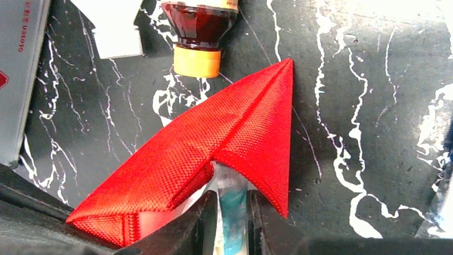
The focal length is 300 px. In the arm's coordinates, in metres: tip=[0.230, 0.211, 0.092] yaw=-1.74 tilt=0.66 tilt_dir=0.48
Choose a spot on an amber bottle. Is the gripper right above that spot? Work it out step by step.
Amber bottle: at (199, 1)
Spot straight below the gripper: (231, 195)
Error right in the picture ≈ -0.035 m
Error up in the picture ≈ 0.090 m
Picture right, in the arm's axes = (cos(yaw), sin(yaw)) = (cos(-1.74), sin(-1.74)) = (-0.168, -0.986)
Picture up, in the arm's axes = (-sin(yaw), cos(yaw)) = (0.986, -0.168)
Move = error right × picture right + error up × picture up = -0.035 × (-0.168, -0.986) + 0.090 × (0.986, -0.168) = (0.095, 0.019) m
Goal = tip + move = (0.230, 0.211) + (0.095, 0.019) = (0.325, 0.230) m
Distance to move = √(0.095² + 0.019²) = 0.097 m
Lined up (within 0.02 m)? 0.097 ≥ 0.02, so no
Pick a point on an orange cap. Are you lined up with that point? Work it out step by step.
Orange cap: at (194, 63)
Spot straight below the gripper: (231, 195)
Error right in the picture ≈ -0.044 m
Error up in the picture ≈ 0.058 m
Picture right, in the arm's axes = (cos(yaw), sin(yaw)) = (cos(-1.74), sin(-1.74)) = (-0.168, -0.986)
Picture up, in the arm's axes = (-sin(yaw), cos(yaw)) = (0.986, -0.168)
Move = error right × picture right + error up × picture up = -0.044 × (-0.168, -0.986) + 0.058 × (0.986, -0.168) = (0.065, 0.034) m
Goal = tip + move = (0.230, 0.211) + (0.065, 0.034) = (0.295, 0.245) m
Distance to move = √(0.065² + 0.034²) = 0.073 m
Lined up (within 0.02 m)? 0.073 ≥ 0.02, so no
